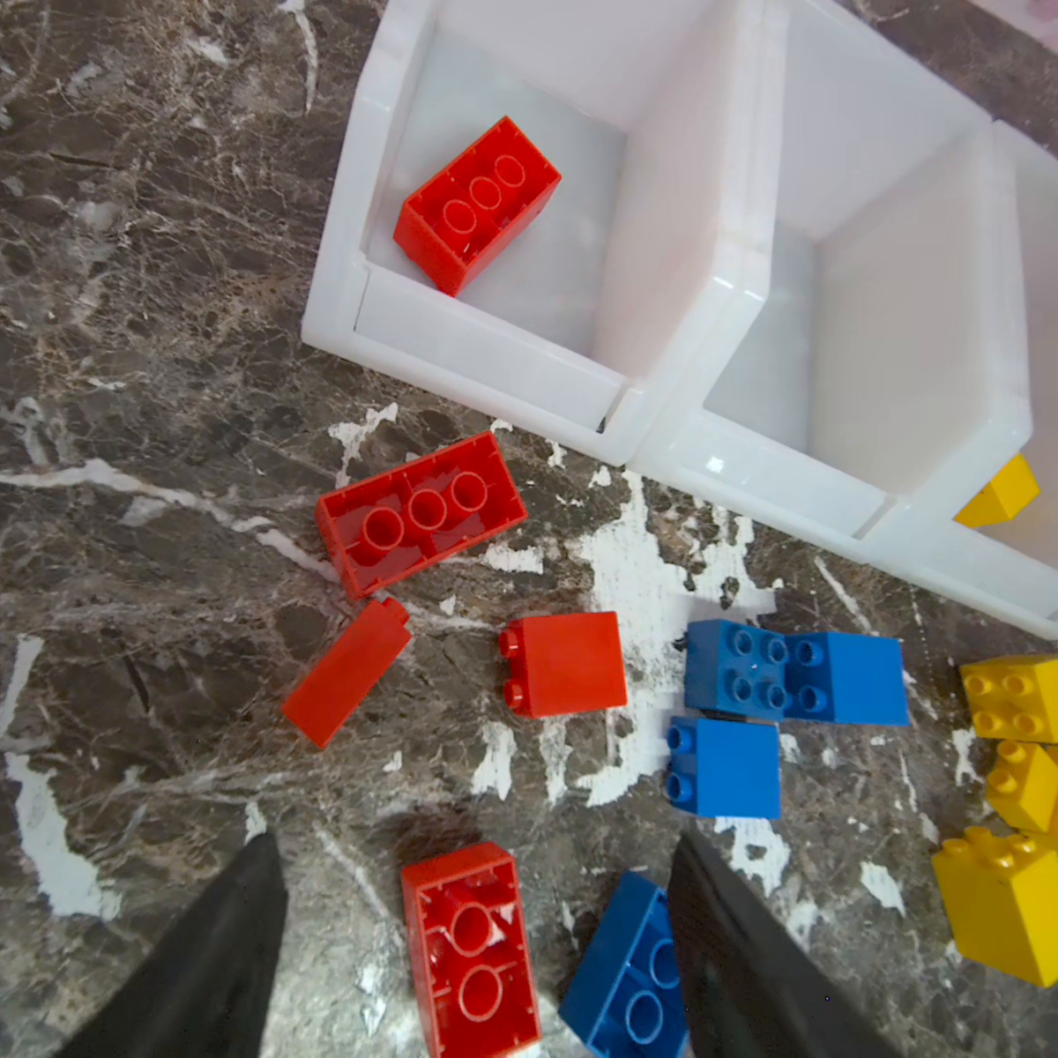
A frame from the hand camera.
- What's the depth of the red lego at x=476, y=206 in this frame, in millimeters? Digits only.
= 224
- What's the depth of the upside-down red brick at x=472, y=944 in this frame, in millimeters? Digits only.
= 174
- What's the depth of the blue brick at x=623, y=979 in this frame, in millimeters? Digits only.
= 193
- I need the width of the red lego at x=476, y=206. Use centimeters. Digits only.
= 4
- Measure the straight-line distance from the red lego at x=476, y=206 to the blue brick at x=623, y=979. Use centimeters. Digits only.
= 26
